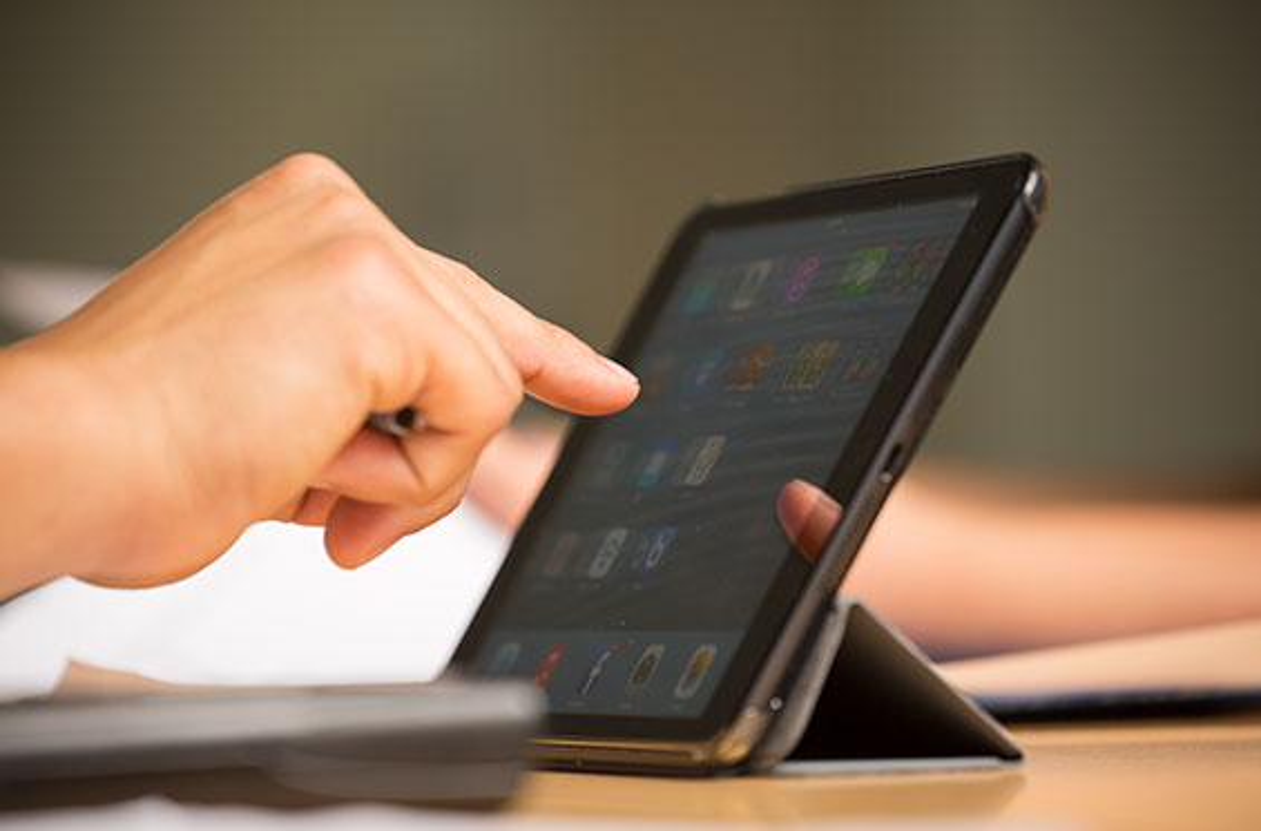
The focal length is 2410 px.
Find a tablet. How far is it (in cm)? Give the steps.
Pixel: (730, 452)
Edge pixels: (543, 751), (949, 166)
Size in pixels = √((949 - 543)² + (751 - 166)²) = 712 px
Real size ≈ 18.8 cm
Depth = focal length × real size / size in pixels = 2410 × 18.8 / 712 = 63.6 cm
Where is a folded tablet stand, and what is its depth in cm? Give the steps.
Pixel: (876, 707)
Edge pixels: (786, 695), (1018, 747)
Size in pixels = √((1018 - 786)² + (747 - 695)²) = 238 px
Real size ≈ 6.0 cm
Depth = focal length × real size / size in pixels = 2410 × 6.0 / 238 = 60.8 cm
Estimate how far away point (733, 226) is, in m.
0.723
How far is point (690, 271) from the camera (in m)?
0.724
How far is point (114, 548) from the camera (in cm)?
55.0
